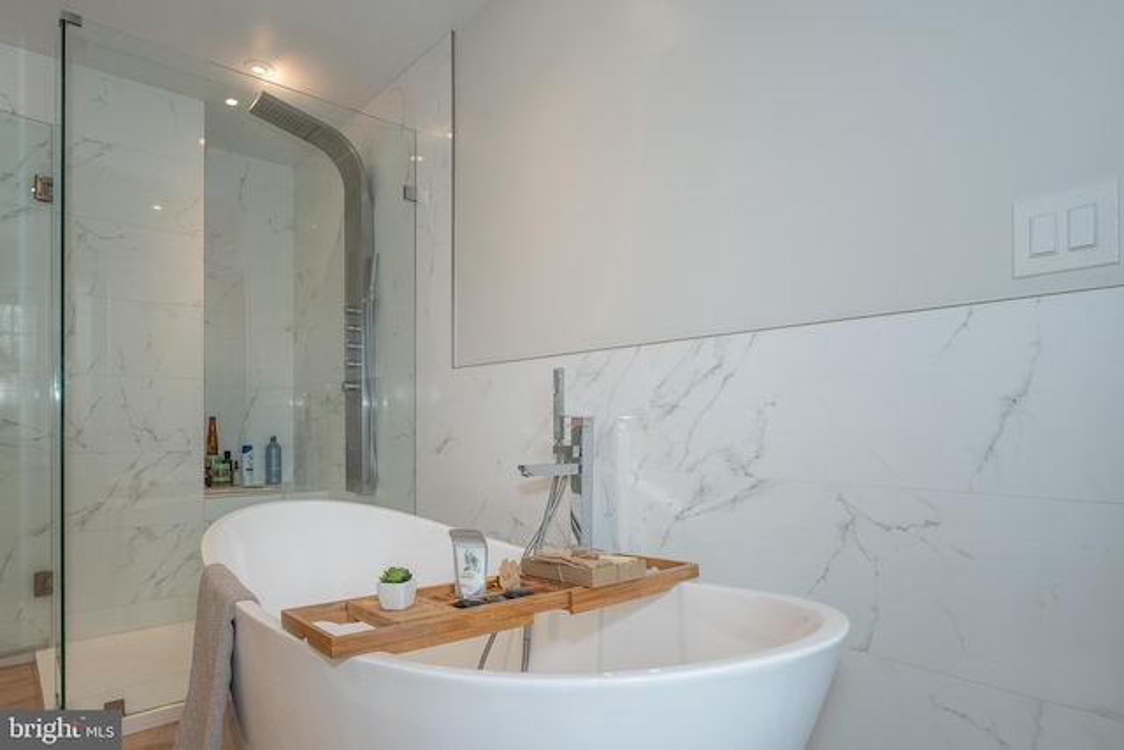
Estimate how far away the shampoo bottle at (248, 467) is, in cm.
253.5
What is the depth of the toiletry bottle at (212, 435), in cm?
239.6
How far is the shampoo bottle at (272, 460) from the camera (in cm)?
255.5
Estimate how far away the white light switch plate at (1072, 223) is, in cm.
102.1
